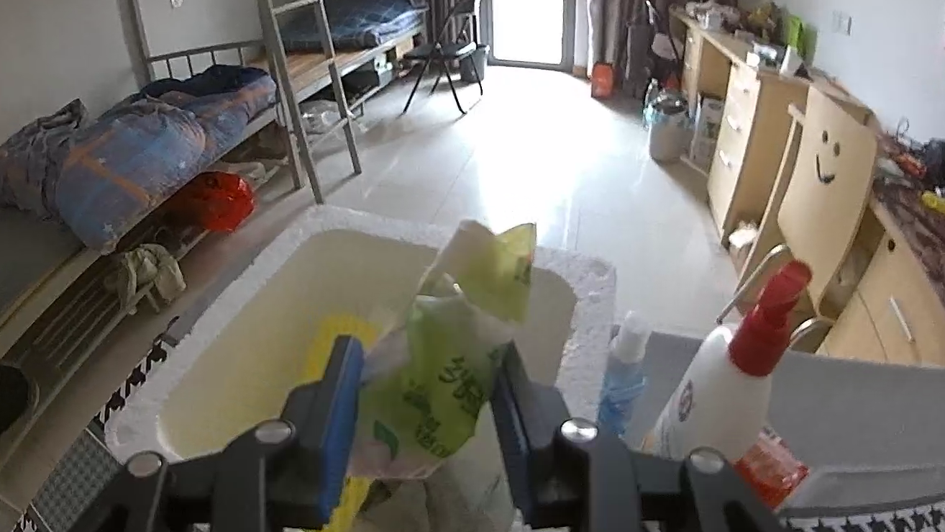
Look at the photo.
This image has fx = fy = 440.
Question: open gripper how much for the green plastic bag? [centimetres]
Answer: roughly 3 centimetres

Question: the green plastic bag or the white foam box at (x=229, y=376) nearer to camera
Answer: The green plastic bag is closest.

Question: What distance separates the small blue bottle from the camera? [centimetres]
Answer: It's about 22 centimetres away.

Question: what's the real distance the small blue bottle at (x=624, y=380) to the white foam box at (x=229, y=376)
[centimetres]
Answer: Roughly 21 centimetres in a straight line.

